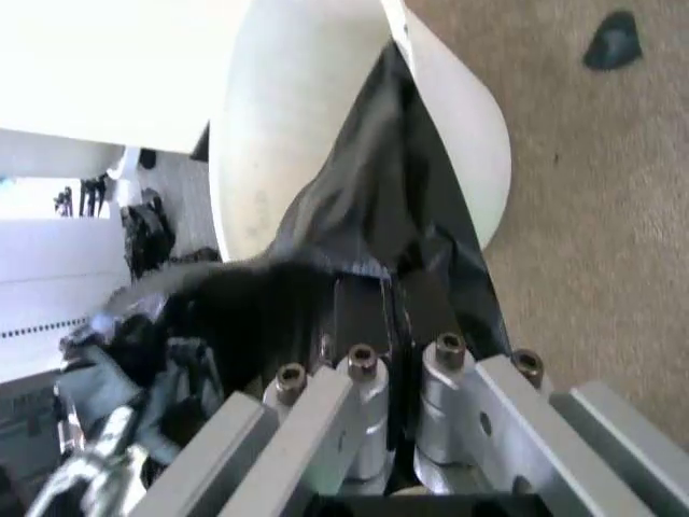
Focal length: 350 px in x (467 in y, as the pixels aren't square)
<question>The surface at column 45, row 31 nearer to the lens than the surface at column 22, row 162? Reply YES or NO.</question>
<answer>YES.</answer>
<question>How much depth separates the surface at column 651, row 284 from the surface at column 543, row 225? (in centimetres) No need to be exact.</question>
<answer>6 centimetres.</answer>
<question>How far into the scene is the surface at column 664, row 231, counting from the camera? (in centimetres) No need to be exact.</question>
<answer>33 centimetres.</answer>
